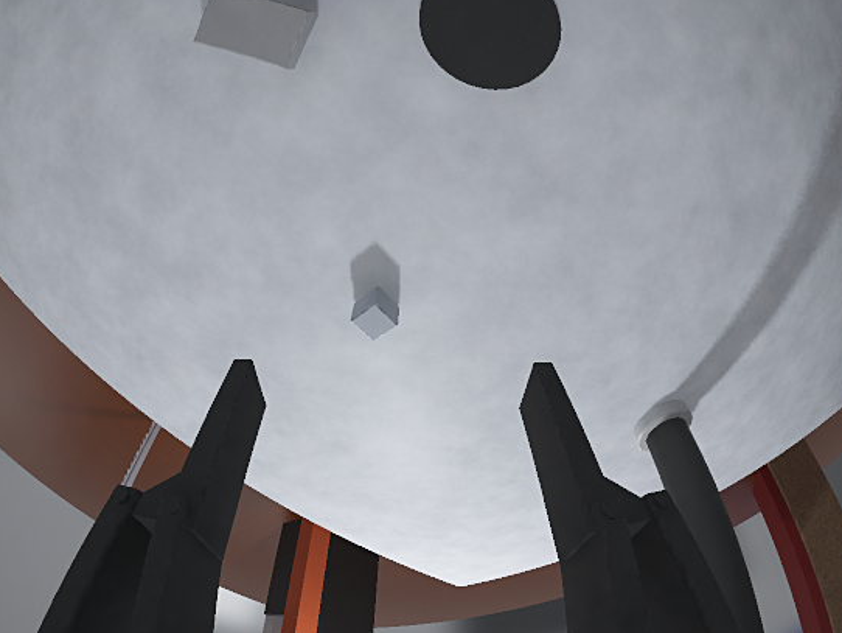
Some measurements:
How far does the arm still need to advance before the fingertips are even with the block located at (375,313)? Roughly is fine.
Answer:
Approximately 181 mm.
left or right of the gripper, the coaster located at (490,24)?
Answer:
Right for the coaster.
How big is the sideways gap from the hand to the block located at (255,27), and which way? Roughly is fine.
Answer:
92 mm to the left to line up with the block located at (255,27).
Test item: indicate whether the block located at (375,313) is located left or right of the gripper.
Answer:
Left, no doubt.
